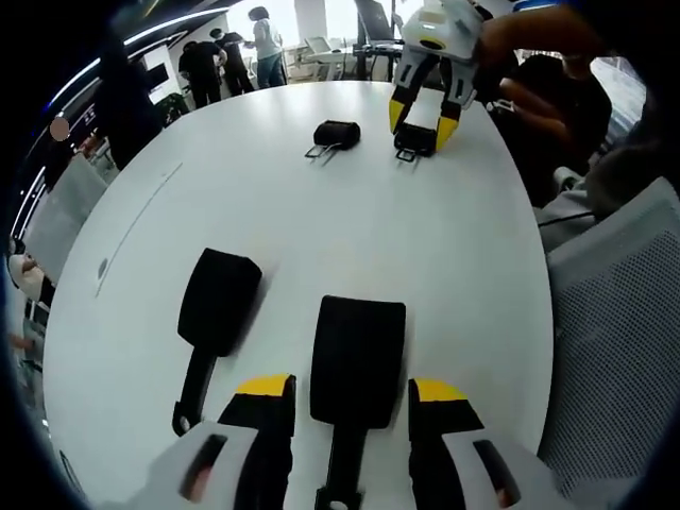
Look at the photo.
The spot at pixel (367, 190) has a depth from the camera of 210 mm.
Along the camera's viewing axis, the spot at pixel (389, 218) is 192 mm out.
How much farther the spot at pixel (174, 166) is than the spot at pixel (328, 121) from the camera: 49 mm.
